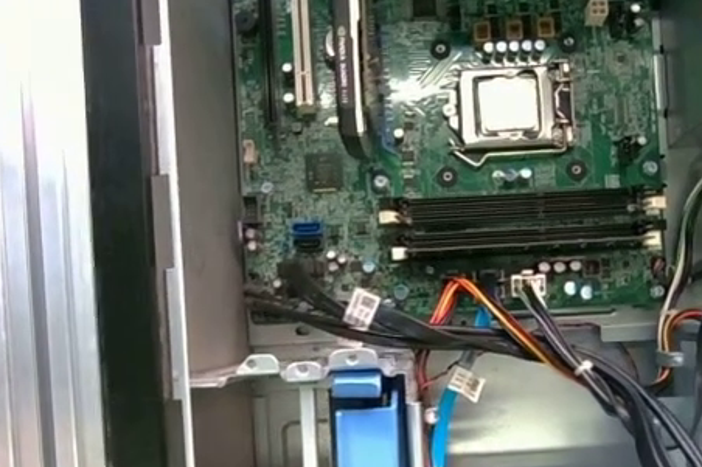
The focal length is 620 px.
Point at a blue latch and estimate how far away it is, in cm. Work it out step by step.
Position in the image: (368, 418)
Endpoints: (335, 428), (403, 424)
Size in the image = √((403 − 335)² + (428 − 424)²) = 68 px
Actual size ≈ 2.4 cm
Depth = focal length × actual size ÷ size in the image = 620 × 2.4 ÷ 68 = 21.9 cm
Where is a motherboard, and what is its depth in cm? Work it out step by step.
Position in the image: (448, 100)
Endpoints: (240, 130), (656, 124)
Size in the image = √((656 − 240)² + (130 − 124)²) = 416 px
Actual size ≈ 24.3 cm
Depth = focal length × actual size ÷ size in the image = 620 × 24.3 ÷ 416 = 36.2 cm
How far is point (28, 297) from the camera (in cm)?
37.4
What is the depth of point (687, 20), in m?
0.333
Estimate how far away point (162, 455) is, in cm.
20.2
